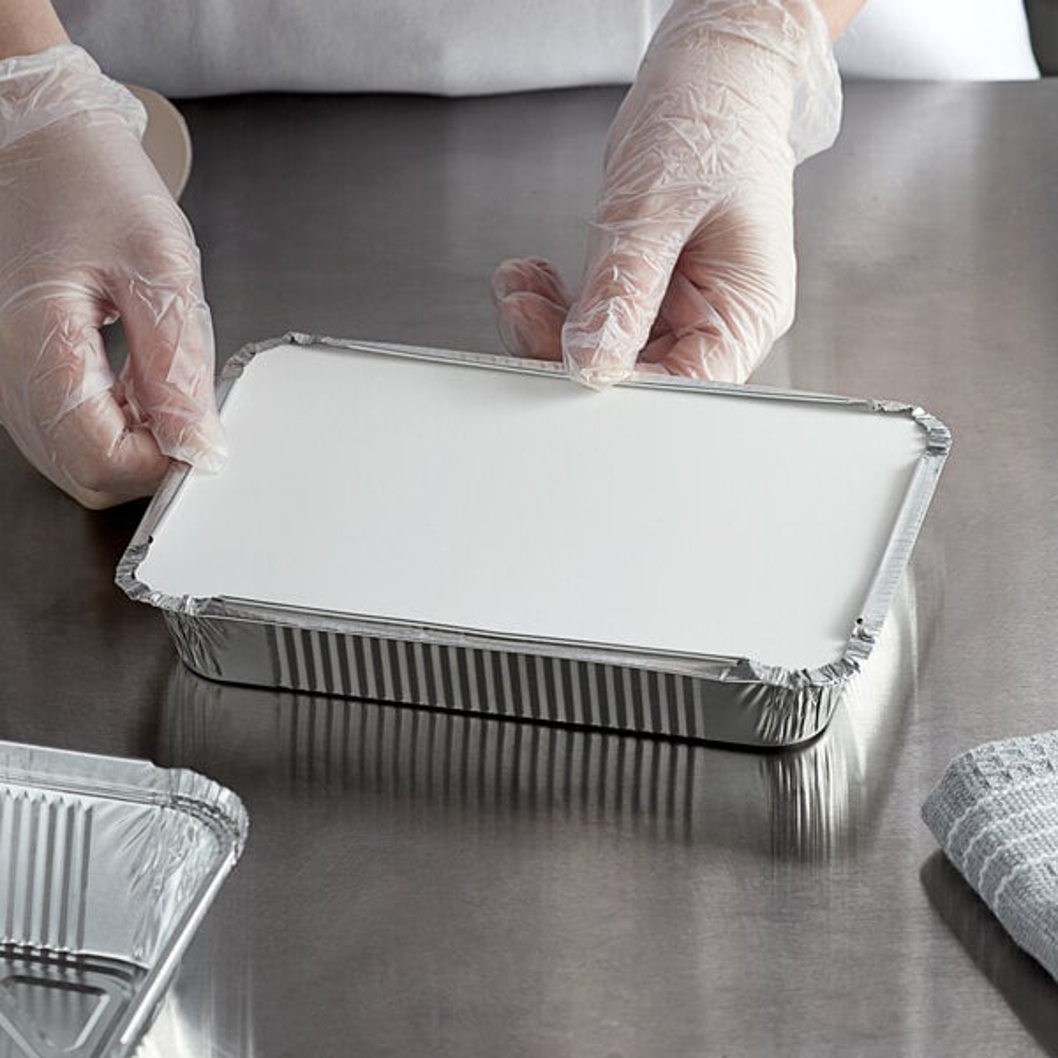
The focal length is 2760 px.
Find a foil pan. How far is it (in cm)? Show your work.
Pixel: (540, 651)
Opposite edges: (124, 559), (900, 566)
Apparent span = √((900 − 124)² + (566 − 559)²) = 776 px
Real span ≈ 19.9 cm
Distance from the camera = focal length × real span ÷ apparent span = 2760 × 19.9 ÷ 776 = 70.8 cm
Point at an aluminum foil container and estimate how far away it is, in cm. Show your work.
Pixel: (540, 540)
Opposite edges: (145, 526), (907, 554)
Apparent span = √((907 − 145)² + (554 − 526)²) = 763 px
Real span ≈ 20.1 cm
Distance from the camera = focal length × real span ÷ apparent span = 2760 × 20.1 ÷ 763 = 72.7 cm
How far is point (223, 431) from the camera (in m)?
0.77
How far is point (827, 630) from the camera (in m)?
0.70
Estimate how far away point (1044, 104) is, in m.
1.01
